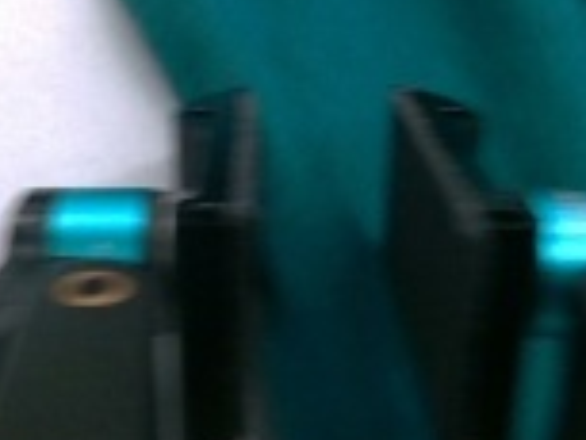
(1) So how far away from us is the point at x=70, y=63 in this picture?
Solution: The range from the camera to the point at x=70, y=63 is 12.5 centimeters.
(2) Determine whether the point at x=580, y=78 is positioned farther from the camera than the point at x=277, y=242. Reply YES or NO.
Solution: YES
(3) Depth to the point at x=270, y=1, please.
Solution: The distance between the lens and the point at x=270, y=1 is 12.7 centimeters.
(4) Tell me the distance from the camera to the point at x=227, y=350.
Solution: Along the camera's viewing axis, the point at x=227, y=350 is 8.0 centimeters out.
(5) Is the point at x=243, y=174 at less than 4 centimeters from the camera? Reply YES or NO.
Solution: NO
